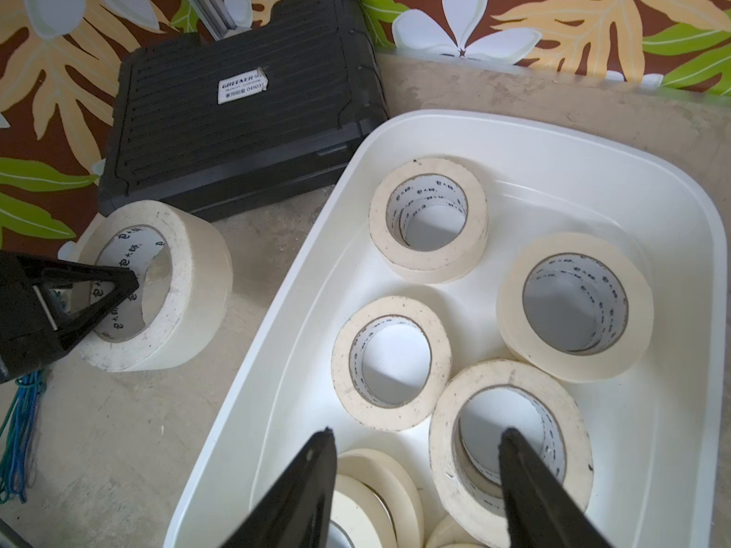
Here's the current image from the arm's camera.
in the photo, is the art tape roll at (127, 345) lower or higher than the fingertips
Higher
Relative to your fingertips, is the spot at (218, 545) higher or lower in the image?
Lower
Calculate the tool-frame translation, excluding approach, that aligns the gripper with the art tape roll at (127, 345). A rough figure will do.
198 mm to the left; 50 mm down
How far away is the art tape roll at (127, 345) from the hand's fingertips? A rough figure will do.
About 230 mm
